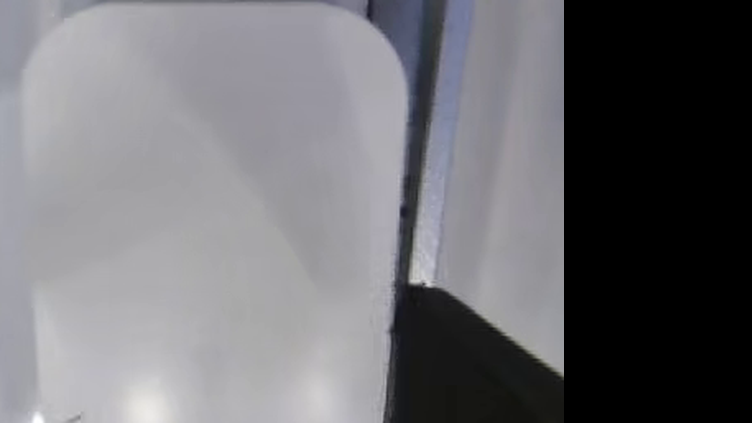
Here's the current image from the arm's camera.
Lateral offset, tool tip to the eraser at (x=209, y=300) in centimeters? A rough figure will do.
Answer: 1 cm right
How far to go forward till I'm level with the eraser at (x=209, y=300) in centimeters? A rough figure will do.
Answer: 3 cm
